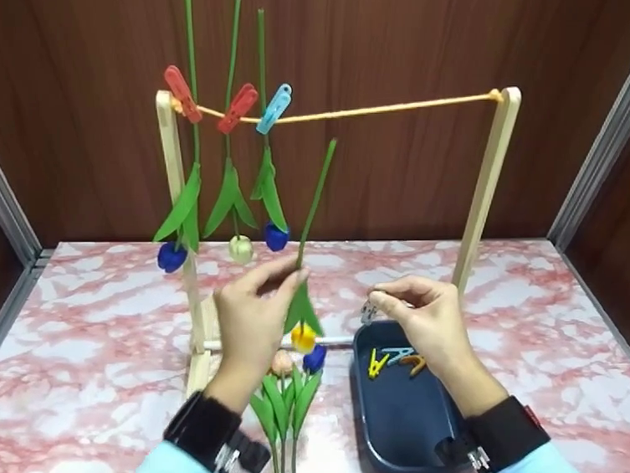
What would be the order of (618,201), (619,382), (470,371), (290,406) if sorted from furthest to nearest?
1. (618,201)
2. (619,382)
3. (290,406)
4. (470,371)

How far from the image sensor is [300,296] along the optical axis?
0.53 metres

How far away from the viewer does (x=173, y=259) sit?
1.787 ft

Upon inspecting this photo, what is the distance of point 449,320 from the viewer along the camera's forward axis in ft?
1.58

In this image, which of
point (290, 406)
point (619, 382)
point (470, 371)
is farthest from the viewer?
point (619, 382)

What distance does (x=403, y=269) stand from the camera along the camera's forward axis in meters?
0.94

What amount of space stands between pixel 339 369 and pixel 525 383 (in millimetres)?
313

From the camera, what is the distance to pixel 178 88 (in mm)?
446

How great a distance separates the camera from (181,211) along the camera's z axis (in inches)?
20.30

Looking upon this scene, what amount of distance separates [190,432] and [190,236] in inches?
9.38

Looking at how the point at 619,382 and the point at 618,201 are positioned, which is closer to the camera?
the point at 619,382

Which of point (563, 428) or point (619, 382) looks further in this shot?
point (619, 382)

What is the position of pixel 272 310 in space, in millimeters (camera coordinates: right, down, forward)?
(-44, 77, 456)

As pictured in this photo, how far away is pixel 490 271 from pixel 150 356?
690 mm

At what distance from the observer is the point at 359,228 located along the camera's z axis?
3.307 ft

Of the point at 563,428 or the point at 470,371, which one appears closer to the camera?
the point at 470,371

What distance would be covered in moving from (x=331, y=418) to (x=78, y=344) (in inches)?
17.86

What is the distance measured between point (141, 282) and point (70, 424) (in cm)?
29.6

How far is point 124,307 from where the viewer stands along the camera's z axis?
0.82 metres

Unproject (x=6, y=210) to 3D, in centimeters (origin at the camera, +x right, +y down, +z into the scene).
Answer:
(-60.5, -5.0, 86.4)

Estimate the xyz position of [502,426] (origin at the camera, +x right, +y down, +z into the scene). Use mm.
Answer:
(184, 187, 428)

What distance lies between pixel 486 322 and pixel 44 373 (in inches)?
30.69

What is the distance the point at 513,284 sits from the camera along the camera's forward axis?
90.6cm
